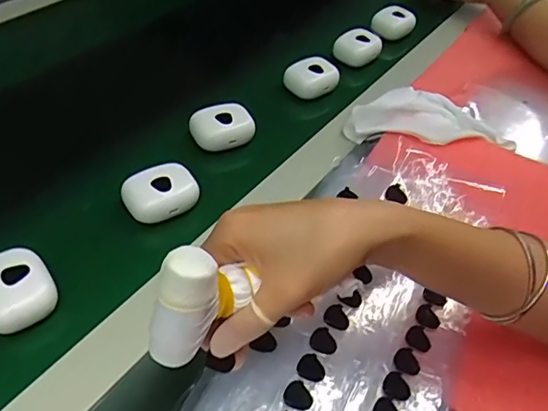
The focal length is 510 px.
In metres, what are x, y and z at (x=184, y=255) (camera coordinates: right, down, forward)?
(-0.041, 0.023, 0.236)

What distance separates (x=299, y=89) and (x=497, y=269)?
0.315m

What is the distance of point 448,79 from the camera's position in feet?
2.069

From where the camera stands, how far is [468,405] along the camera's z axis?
12.63 inches

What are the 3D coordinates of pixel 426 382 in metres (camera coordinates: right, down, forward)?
(0.098, 0.114, 0.325)

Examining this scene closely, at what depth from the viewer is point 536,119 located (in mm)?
556

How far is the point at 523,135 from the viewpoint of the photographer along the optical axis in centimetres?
56.3

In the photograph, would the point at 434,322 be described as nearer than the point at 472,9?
Yes

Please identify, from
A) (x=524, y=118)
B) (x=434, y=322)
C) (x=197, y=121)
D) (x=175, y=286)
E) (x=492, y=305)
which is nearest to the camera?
(x=175, y=286)

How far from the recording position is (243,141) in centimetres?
48.0

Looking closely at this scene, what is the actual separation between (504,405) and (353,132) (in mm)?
269

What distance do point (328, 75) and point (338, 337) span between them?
0.305m

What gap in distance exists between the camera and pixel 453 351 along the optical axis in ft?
1.128

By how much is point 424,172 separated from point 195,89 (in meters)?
0.719

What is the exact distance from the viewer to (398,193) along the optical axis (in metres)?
0.400

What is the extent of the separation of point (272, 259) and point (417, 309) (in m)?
0.149

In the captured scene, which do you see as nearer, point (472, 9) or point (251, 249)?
point (251, 249)

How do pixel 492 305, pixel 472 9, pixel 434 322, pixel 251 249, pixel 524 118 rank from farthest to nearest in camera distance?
pixel 472 9 > pixel 524 118 > pixel 434 322 > pixel 492 305 > pixel 251 249

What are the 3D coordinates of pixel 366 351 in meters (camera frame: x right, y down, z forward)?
(0.061, 0.095, 0.331)

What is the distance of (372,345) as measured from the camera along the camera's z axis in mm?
334

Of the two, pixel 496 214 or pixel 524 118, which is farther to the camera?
pixel 524 118

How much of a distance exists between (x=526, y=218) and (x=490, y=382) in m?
0.176

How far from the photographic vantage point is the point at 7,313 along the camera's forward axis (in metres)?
0.331
